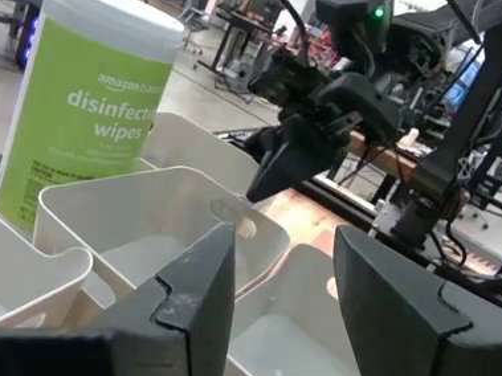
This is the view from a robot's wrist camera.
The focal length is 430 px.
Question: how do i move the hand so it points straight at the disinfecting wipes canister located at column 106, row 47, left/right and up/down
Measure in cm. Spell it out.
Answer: eleven centimetres left, then four centimetres up

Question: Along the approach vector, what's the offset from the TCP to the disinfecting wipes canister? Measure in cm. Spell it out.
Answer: twenty-one centimetres

